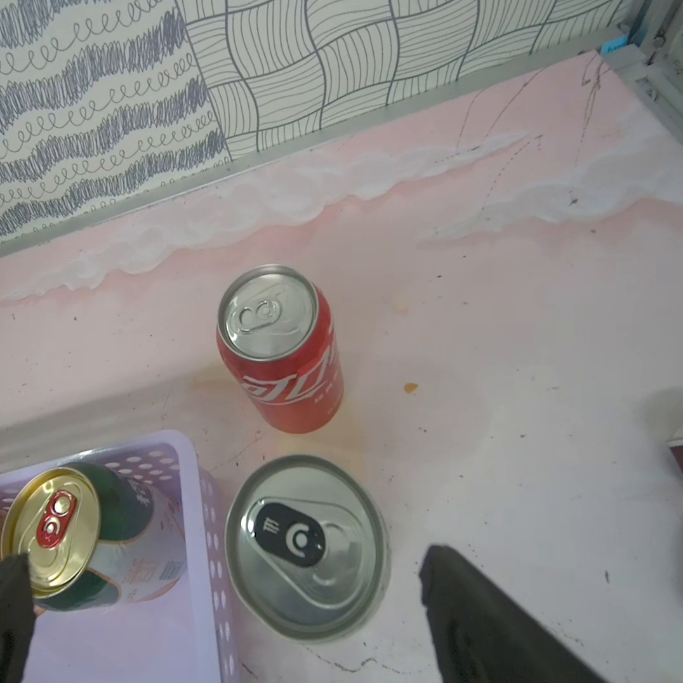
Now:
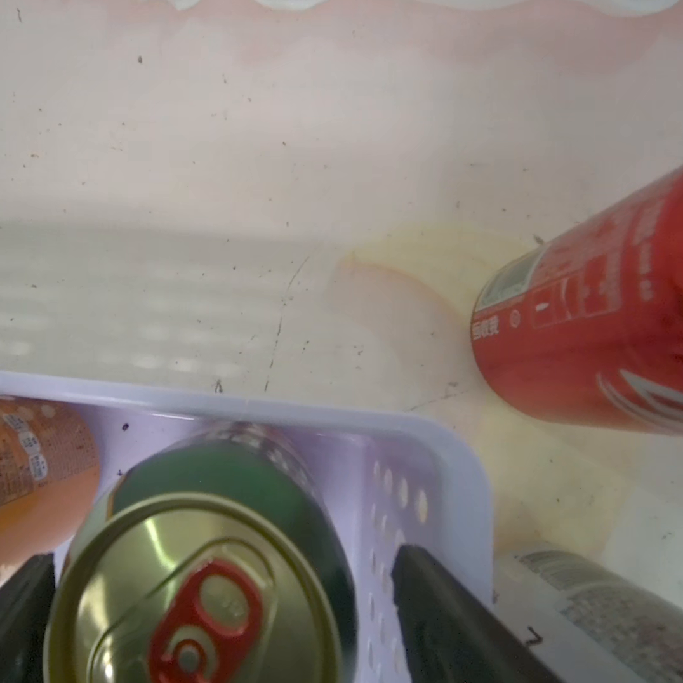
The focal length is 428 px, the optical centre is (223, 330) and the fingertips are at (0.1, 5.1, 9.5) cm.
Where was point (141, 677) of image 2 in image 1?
[36, 542]
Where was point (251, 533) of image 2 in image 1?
[72, 477]
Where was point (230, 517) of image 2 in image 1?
[66, 474]
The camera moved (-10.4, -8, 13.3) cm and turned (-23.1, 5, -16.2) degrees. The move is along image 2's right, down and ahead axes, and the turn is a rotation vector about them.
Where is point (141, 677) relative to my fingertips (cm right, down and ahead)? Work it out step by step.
In image 1: (36, 542)
Lens distortion: small
Without the rotation = (36, 542) rotated by (23.1, -5, 16.2) degrees = (-19, 300)
Parallax in y = 300 - 677 = -377 px
Pixels from centre = 300 - 330 = -30 px
Depth = (focal length * move down - pixels from centre * move ahead) / parallax = (428 * (-8) - (-30) * 13.3) / (-377) = (-3424 - (-399)) / (-377) = -3025 / (-377) = 8.0 cm
Right of the camera ~ -1.5 cm
Down from the camera ~ 6.1 cm
From the fingertips = (right, down, depth) - fingertips = (-1.5, 6.1, 8.0) - (0.1, 5.1, 9.5) = (-1.6, 1.0, -1.5) cm
Would the fingertips close on that exact spot? yes
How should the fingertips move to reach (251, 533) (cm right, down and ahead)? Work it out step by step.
In image 1: (72, 477)
Lens distortion: small
Without the rotation = (72, 477) rotated by (23.1, -5, 16.2) degrees = (23, 250)
Parallax in y = 250 - 533 = -283 px
Pixels from centre = 250 - 330 = -80 px
Depth = (focal length * move down - pixels from centre * move ahead) / parallax = (428 * (-8) - (-80) * 13.3) / (-283) = (-3424 - (-1064)) / (-283) = -2360 / (-283) = 8.3 cm
Right of the camera ~ 0.5 cm
Down from the camera ~ 3.7 cm
From the fingertips = (right, down, depth) - fingertips = (0.5, 3.7, 8.3) - (0.1, 5.1, 9.5) = (0.4, -1.4, -1.2) cm
Would the fingertips close on that exact spot? maybe
